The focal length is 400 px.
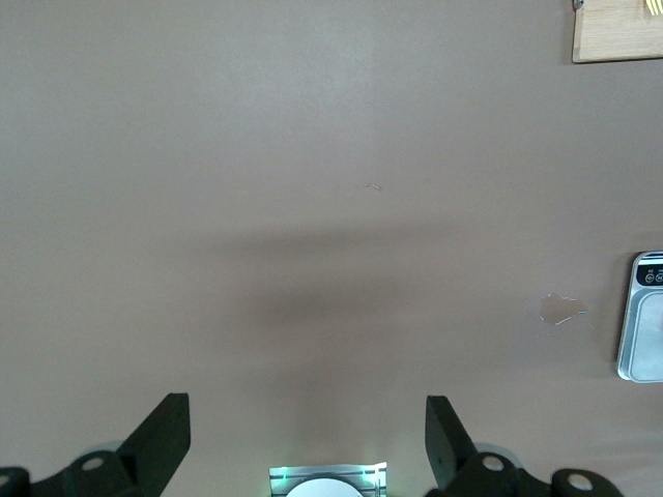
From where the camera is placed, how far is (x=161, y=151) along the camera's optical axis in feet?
1.723

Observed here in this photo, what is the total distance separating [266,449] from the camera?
0.654 meters

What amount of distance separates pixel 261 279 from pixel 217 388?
19.7 centimetres

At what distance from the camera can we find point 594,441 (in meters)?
0.659

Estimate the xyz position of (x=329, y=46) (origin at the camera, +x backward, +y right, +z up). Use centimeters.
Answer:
(-49.5, -0.6, 25.6)

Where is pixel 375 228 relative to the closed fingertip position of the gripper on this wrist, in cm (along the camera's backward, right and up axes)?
(-39.3, 6.7, 9.6)

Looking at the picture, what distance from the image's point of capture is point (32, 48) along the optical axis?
0.490 m

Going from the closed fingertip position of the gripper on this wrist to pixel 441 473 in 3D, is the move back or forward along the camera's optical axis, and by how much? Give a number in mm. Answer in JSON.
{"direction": "back", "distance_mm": 35}

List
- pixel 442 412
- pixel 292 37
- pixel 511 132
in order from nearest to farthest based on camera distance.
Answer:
pixel 442 412, pixel 292 37, pixel 511 132

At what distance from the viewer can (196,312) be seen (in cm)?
58.7

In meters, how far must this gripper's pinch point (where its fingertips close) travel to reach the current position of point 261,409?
0.515

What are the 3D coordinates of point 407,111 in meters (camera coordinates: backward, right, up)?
(-0.517, 0.094, 0.183)

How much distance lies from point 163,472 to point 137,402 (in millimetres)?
582

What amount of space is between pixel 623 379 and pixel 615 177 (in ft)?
1.056

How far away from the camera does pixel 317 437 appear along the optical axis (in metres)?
0.649

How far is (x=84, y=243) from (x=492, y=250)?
0.574 metres

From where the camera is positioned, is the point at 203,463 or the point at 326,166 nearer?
the point at 326,166

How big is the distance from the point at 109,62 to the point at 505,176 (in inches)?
20.88

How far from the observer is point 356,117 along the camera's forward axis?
0.518 meters

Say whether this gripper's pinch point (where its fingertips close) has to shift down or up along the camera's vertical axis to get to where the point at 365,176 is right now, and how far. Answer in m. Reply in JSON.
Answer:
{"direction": "up", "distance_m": 0.165}

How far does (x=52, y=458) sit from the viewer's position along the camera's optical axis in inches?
25.68

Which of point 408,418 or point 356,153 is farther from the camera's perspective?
point 408,418

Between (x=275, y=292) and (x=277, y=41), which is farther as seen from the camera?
(x=275, y=292)

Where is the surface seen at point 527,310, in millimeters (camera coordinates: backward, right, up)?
(-594, 287, -85)

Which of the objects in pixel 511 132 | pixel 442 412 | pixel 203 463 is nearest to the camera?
pixel 442 412

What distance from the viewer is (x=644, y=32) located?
1.613 ft

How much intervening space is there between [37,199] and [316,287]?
39.7cm
